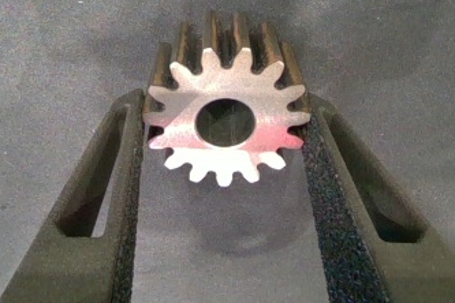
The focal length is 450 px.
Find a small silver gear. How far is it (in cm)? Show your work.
Location: (227, 101)
Opposite edges: (150, 85), (308, 114)
Span in pixels = √((308 − 150)² + (114 − 85)²) = 161 px
Real span ≈ 4.0 cm
Depth = focal length × real span ÷ span in pixels = 450 × 4.0 ÷ 161 = 11.2 cm
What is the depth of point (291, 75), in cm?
11.0
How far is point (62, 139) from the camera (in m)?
0.15
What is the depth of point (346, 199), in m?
0.09
